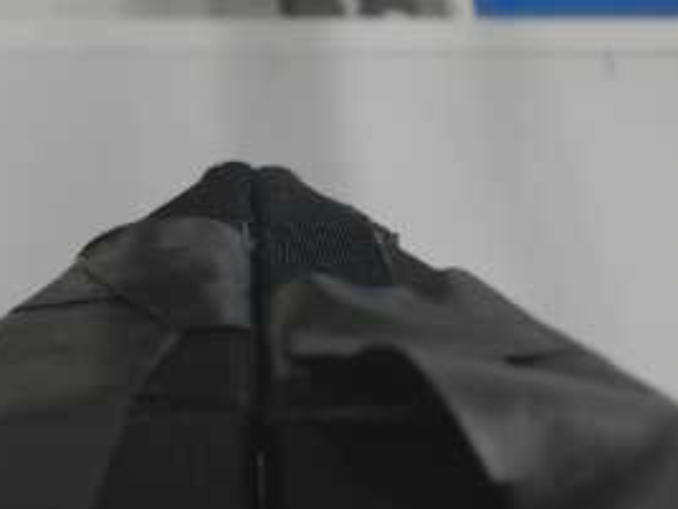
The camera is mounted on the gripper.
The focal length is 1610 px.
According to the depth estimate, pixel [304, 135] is 48.7 centimeters from the camera.
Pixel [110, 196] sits 46.7 centimeters from the camera.
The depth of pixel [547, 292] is 45.9 centimeters.
